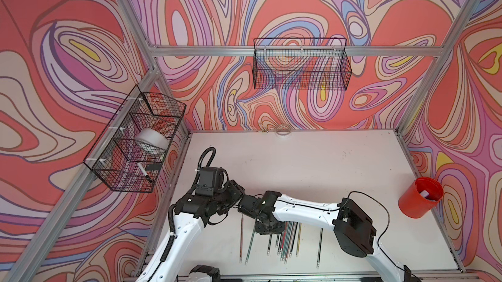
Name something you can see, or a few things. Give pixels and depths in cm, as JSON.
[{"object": "white tape roll", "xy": [153, 137], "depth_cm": 75.2}, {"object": "red plastic cup", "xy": [424, 193], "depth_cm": 90.6}, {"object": "black pencil", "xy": [318, 260], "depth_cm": 81.4}]
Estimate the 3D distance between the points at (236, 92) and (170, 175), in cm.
51.8
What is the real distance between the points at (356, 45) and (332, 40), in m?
0.10
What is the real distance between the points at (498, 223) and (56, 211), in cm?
122.7
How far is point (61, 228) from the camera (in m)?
0.53
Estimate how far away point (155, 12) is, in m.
0.81
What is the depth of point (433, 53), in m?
0.91
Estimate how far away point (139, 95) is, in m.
0.82
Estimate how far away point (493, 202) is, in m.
0.70
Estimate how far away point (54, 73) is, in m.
0.55
